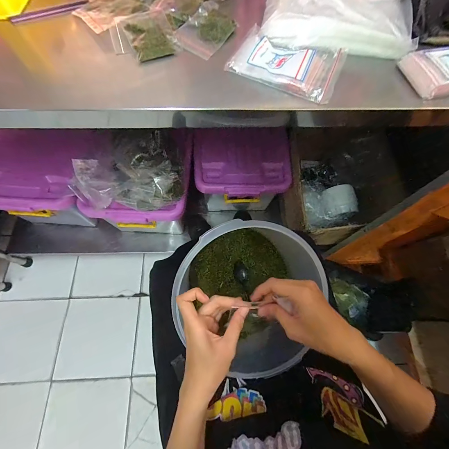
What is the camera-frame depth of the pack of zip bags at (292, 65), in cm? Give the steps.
Edges: (241, 45), (337, 79)
True span across the line of sight: about 14.9 cm
Apparent span = sqrt((337 - 241)^2 + (79 - 45)^2) = 102 px
Focal length: about 230 px
Distance from the camera = focal length * true span / apparent span = 230 * 14.9 / 102 = 33.6 cm
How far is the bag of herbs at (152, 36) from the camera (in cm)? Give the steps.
Edges: (141, 12), (156, 59)
True span across the line of sight: about 7.4 cm
Apparent span = sqrt((156 - 141)^2 + (59 - 12)^2) = 49 px
Distance from the camera = focal length * true span / apparent span = 230 * 7.4 / 49 = 34.7 cm
